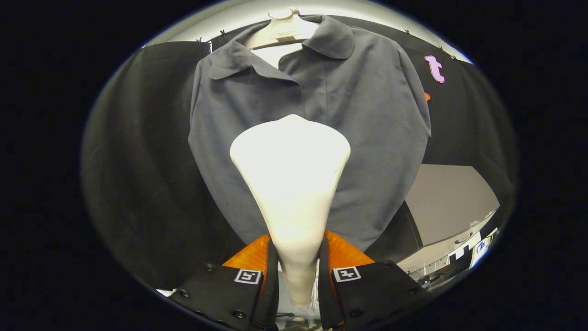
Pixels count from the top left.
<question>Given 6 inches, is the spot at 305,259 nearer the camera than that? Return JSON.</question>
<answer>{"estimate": true}</answer>
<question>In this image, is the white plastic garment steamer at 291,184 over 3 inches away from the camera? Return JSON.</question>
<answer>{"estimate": true}</answer>
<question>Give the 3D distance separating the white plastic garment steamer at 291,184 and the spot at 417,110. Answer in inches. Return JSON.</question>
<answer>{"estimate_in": 8.4}</answer>
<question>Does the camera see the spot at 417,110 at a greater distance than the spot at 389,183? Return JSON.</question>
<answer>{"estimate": false}</answer>
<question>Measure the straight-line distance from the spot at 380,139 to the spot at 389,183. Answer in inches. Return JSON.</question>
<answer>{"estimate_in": 3.5}</answer>
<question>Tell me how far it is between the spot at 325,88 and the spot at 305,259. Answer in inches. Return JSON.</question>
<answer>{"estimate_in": 8.5}</answer>
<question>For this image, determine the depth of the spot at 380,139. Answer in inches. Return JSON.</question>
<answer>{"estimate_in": 7.3}</answer>
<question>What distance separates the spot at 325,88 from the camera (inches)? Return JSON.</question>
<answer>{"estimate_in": 6.5}</answer>
